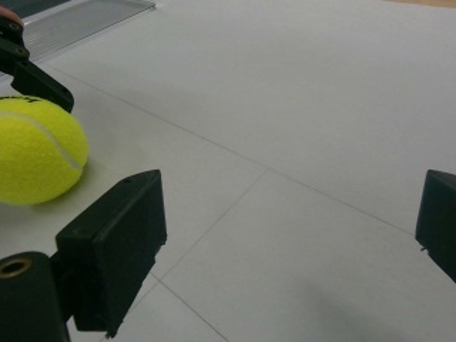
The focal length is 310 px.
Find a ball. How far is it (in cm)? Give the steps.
Location: (23, 137)
Edges: (24, 96), (24, 204)
Size in the image = 204 − 96 = 108 px
True size ≈ 6.2 cm
Depth = focal length × true size ÷ size in the image = 310 × 6.2 ÷ 108 = 17.8 cm
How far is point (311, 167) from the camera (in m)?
0.198
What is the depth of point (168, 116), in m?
0.252
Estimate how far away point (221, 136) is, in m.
0.228
